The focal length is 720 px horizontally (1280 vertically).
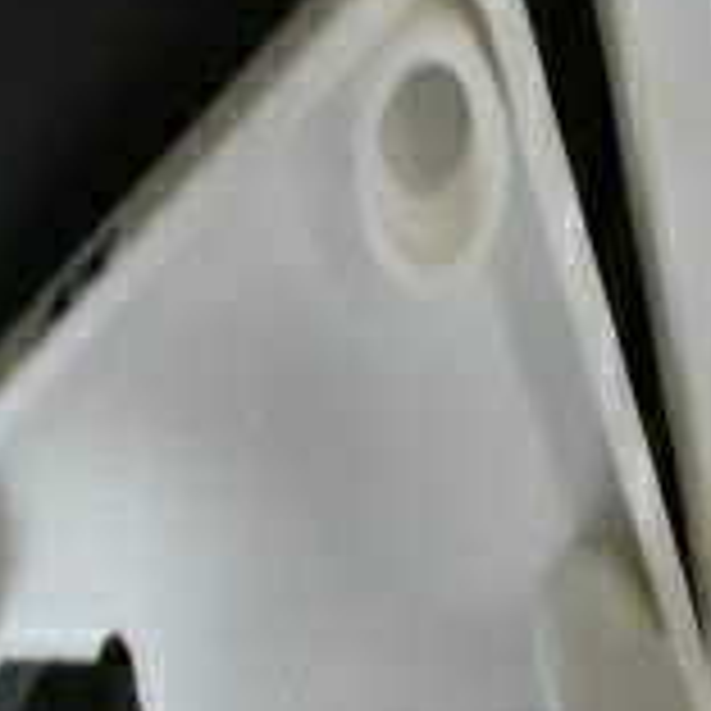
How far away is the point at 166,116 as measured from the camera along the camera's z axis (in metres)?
0.179

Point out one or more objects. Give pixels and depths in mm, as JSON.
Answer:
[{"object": "loose leg", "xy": [685, 239], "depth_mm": 162}, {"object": "tabletop", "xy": [284, 467], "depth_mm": 201}]

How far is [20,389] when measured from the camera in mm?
162

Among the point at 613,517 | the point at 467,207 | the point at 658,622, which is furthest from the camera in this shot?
the point at 613,517

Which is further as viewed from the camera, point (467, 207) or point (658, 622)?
point (658, 622)

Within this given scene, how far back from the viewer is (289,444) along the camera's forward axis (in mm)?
199

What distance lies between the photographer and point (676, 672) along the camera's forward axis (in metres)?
0.173

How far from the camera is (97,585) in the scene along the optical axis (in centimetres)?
20.9

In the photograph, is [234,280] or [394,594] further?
[394,594]

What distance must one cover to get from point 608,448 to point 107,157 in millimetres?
142

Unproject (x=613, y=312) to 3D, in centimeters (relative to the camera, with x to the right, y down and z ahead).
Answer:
(7.0, -0.7, 19.2)

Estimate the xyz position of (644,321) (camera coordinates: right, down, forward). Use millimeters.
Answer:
(79, -5, 192)

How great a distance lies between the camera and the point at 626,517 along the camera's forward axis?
8.10 inches

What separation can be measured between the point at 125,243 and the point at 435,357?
0.264 feet

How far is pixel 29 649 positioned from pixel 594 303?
0.166 m

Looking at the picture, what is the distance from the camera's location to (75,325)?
159 millimetres

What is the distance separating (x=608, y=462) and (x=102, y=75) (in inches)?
5.78

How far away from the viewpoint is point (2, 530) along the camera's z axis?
0.203 meters
